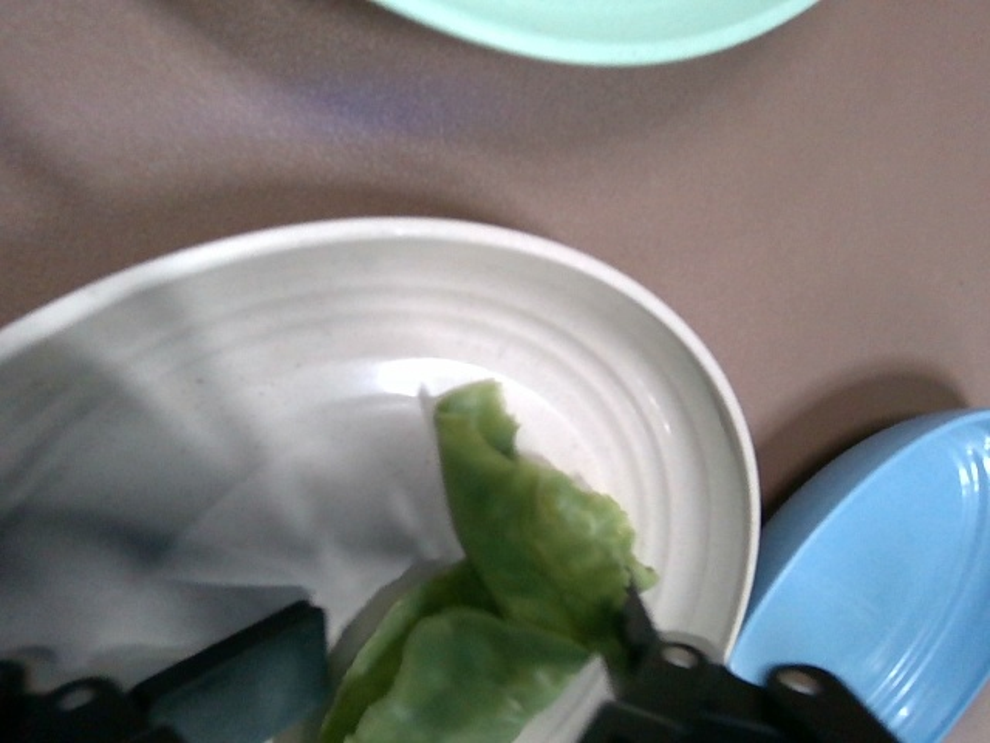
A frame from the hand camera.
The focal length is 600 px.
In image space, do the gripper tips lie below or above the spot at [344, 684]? above
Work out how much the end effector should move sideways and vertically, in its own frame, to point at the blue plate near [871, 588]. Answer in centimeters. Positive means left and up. [-16.3, -3.2]
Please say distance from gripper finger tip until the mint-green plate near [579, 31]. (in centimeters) 13.8
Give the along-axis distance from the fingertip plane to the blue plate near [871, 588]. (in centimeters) 7.8
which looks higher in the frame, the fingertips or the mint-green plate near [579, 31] the mint-green plate near [579, 31]
